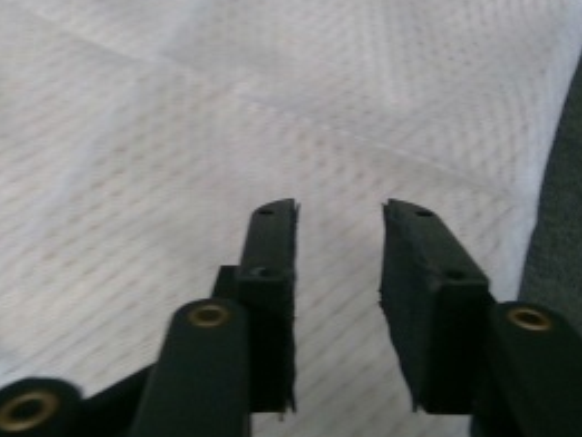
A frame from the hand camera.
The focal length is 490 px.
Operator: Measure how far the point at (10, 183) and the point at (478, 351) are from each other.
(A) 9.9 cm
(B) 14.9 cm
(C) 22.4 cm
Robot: B
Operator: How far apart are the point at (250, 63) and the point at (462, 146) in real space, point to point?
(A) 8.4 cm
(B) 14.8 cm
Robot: A
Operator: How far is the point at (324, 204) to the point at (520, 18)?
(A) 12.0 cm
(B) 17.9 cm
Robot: A
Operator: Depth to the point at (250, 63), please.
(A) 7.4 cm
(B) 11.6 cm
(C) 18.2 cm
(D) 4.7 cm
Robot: C
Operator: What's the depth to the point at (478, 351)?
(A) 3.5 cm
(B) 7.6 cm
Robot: B
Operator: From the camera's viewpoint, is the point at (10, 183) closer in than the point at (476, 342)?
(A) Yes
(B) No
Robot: B
